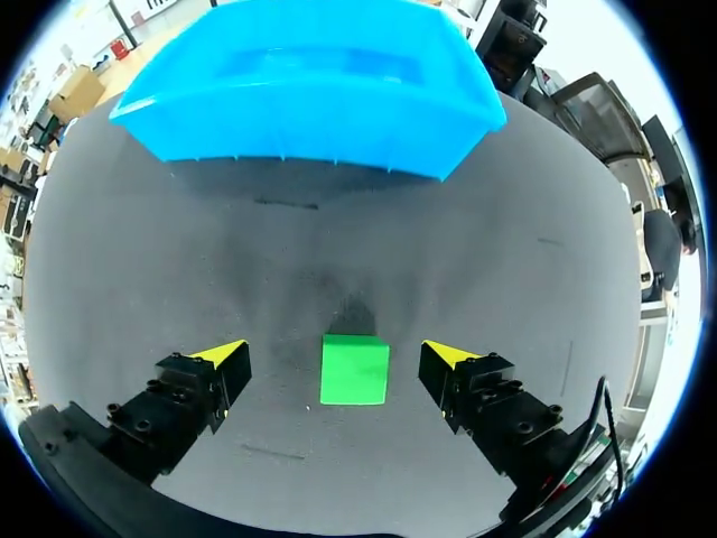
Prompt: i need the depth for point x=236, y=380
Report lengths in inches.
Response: 3.3 inches

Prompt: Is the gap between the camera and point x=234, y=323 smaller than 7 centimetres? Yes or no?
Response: no

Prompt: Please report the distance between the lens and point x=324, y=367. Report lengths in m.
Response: 0.091 metres

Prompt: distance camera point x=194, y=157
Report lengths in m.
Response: 0.134 metres

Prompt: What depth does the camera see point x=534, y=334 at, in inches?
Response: 4.9 inches

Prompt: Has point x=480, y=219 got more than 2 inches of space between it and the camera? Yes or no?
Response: yes

